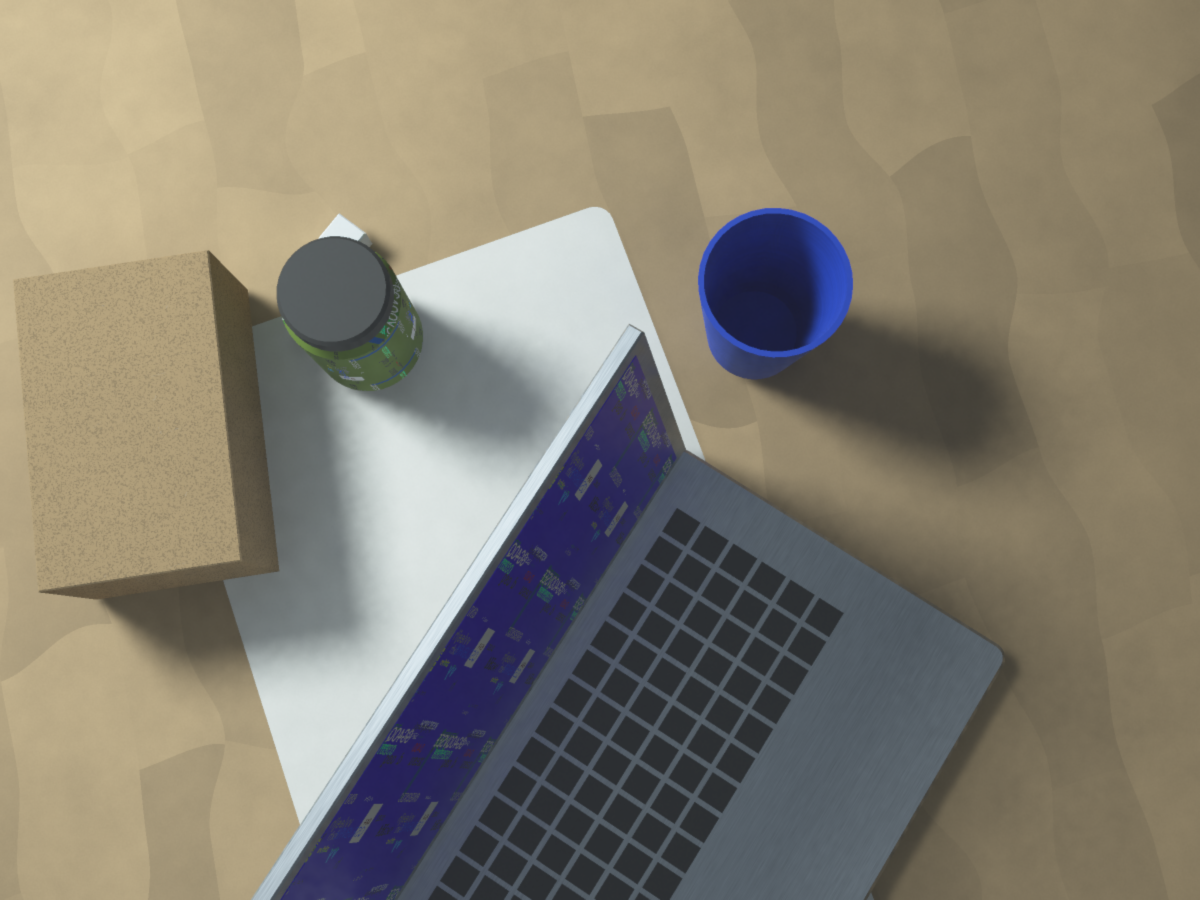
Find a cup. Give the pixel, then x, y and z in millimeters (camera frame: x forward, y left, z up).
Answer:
(772, 290), at (762, -102, 94)

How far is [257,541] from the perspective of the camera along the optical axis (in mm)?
709

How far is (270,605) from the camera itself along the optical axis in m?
0.745

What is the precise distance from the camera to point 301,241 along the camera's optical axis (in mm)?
781

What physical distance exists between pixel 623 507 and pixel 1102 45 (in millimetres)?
423

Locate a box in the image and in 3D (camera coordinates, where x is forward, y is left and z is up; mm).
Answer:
(143,427), at (684, 242, 12)

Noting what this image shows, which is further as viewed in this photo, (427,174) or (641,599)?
(427,174)

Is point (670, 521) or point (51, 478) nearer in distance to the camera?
point (51, 478)

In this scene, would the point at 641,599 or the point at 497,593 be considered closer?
the point at 497,593

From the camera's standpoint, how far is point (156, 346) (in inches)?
27.22

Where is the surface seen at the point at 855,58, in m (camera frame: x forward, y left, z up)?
(0.797, -0.158, 0.242)

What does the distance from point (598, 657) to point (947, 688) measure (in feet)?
0.642

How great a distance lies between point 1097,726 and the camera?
0.729 meters

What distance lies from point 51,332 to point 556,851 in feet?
1.287

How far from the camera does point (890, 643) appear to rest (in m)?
0.726

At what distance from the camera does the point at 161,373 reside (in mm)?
689

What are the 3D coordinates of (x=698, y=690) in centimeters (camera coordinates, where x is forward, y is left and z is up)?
(72.2, -5.5, -13.4)

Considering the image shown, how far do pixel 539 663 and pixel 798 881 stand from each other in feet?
0.607

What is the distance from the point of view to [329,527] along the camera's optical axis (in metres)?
0.752
